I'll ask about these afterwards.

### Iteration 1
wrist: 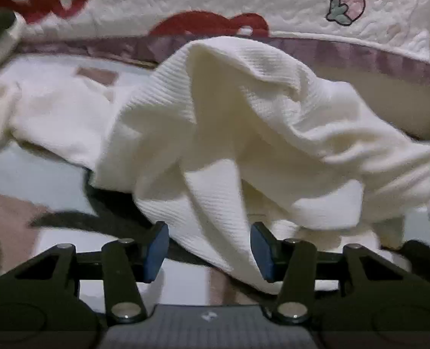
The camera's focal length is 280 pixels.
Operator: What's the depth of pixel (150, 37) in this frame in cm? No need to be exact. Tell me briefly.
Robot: Estimated at 43 cm.
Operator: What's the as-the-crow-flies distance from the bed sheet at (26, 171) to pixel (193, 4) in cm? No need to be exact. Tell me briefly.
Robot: Around 34 cm, point to point.
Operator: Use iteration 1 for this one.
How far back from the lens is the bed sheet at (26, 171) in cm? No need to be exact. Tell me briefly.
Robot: 23 cm.

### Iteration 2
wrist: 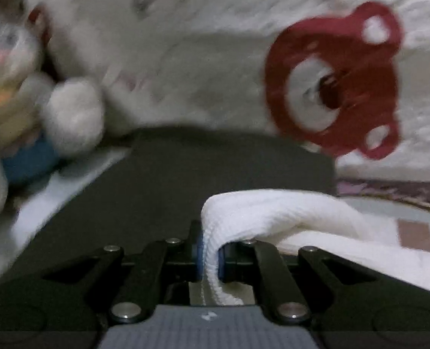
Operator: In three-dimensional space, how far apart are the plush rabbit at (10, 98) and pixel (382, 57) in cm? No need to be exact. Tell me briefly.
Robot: 55 cm
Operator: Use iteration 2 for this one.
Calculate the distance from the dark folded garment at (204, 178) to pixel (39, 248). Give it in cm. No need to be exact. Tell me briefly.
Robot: approx 17 cm

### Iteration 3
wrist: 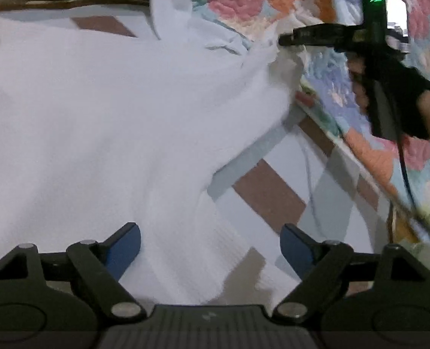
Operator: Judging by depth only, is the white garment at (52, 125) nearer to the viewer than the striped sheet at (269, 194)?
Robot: yes

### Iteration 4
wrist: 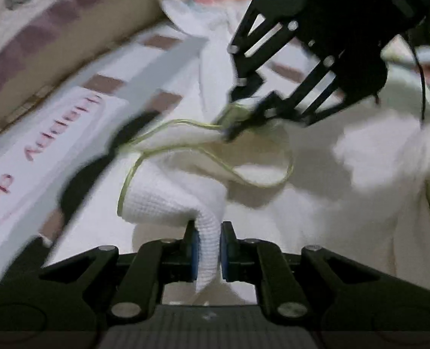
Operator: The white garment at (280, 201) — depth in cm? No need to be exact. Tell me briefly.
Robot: The white garment at (280, 201) sits about 28 cm away.
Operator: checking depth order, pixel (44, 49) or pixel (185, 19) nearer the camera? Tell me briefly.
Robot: The nearer one is pixel (44, 49).
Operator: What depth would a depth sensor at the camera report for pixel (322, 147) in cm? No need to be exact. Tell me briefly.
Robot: That's 34 cm.
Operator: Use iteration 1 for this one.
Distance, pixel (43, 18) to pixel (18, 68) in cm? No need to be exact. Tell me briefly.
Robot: Estimated: 11 cm.
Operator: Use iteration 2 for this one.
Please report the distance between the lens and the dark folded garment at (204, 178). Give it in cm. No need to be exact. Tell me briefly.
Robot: It's roughly 28 cm from the lens.
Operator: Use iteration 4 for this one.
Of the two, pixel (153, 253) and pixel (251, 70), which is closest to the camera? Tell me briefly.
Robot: Pixel (153, 253) is closest.
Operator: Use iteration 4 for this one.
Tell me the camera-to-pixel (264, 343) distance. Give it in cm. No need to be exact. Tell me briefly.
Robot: Approximately 5 cm.
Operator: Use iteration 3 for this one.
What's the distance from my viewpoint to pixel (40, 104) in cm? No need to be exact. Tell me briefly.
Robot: About 17 cm from the camera.
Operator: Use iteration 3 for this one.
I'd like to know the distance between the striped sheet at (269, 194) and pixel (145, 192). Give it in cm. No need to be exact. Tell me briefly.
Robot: They're about 12 cm apart.
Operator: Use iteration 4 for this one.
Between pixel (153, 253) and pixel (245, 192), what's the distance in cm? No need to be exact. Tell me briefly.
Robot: Roughly 19 cm.
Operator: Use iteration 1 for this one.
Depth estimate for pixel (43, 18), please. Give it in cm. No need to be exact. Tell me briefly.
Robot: Close to 38 cm.
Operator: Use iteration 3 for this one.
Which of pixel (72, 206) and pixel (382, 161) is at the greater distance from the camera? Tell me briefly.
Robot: It's pixel (382, 161).
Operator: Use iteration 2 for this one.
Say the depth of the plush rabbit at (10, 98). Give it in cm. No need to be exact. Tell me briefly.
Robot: Around 34 cm.
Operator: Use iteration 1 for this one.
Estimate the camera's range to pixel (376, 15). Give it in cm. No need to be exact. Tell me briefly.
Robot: The depth is 39 cm.
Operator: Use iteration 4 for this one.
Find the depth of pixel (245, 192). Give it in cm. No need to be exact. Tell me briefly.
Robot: Somewhere near 28 cm.
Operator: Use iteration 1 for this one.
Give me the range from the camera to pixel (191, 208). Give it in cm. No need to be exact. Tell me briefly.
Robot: About 21 cm.
